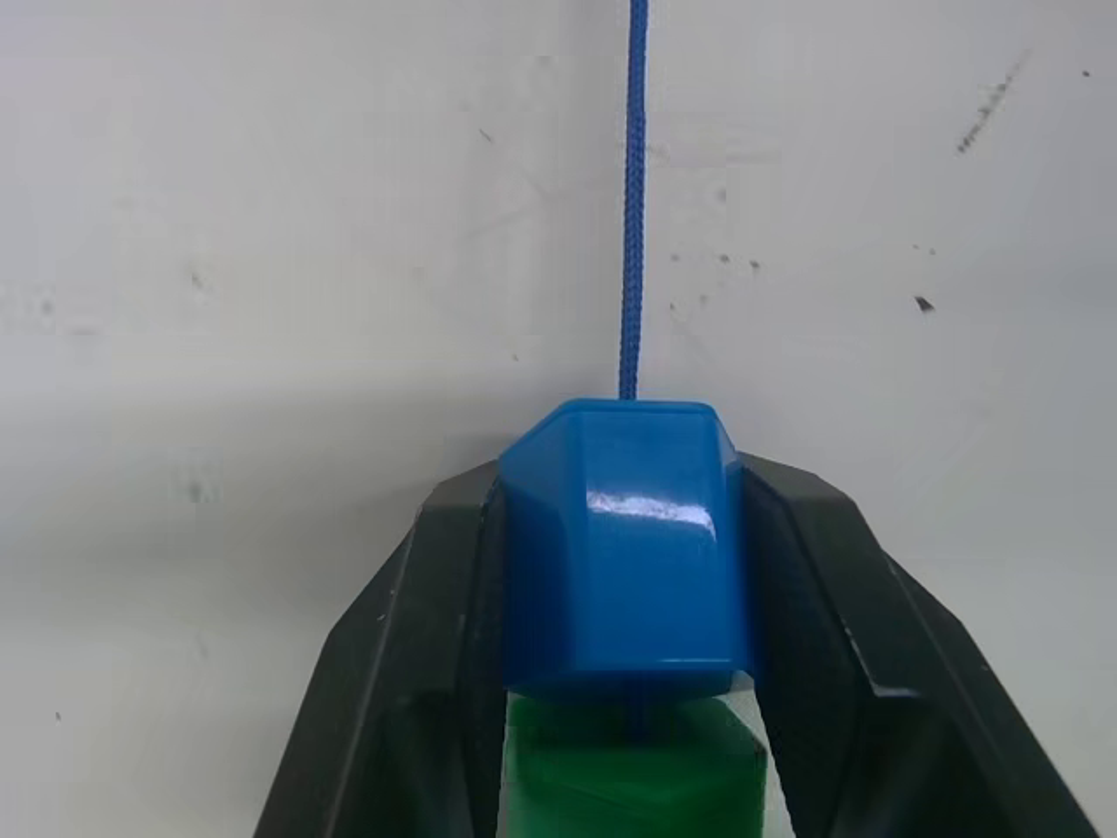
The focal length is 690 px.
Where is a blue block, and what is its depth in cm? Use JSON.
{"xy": [625, 543], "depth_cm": 7.6}
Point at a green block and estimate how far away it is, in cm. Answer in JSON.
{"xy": [632, 784], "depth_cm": 7.6}
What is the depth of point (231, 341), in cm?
10.3
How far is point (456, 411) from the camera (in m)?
0.103
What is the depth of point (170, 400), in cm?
10.1
